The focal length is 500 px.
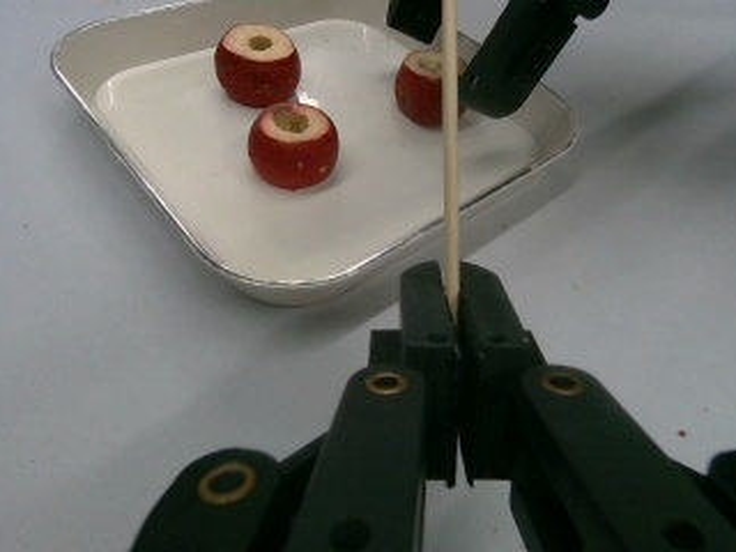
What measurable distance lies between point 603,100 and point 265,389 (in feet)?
0.684

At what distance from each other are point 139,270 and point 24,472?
0.057 metres

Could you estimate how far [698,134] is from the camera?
0.730 feet

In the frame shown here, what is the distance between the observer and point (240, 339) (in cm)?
13.5

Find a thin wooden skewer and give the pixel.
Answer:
(449, 139)

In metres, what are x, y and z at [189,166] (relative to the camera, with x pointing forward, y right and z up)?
(0.171, -0.060, 0.037)

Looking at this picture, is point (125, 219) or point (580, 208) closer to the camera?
point (125, 219)

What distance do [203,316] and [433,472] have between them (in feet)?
0.278

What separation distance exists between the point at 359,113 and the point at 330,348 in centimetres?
10.6

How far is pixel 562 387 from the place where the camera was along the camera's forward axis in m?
0.068

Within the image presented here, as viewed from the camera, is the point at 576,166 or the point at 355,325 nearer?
the point at 355,325

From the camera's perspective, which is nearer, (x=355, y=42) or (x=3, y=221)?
(x=3, y=221)

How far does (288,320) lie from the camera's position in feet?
0.458

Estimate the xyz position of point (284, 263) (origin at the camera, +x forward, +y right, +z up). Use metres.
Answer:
(0.150, -0.025, 0.004)

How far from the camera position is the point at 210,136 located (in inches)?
7.17

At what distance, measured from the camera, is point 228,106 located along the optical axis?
19.4 centimetres

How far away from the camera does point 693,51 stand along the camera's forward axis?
0.912ft

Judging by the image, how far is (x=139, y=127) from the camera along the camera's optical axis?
0.182 metres
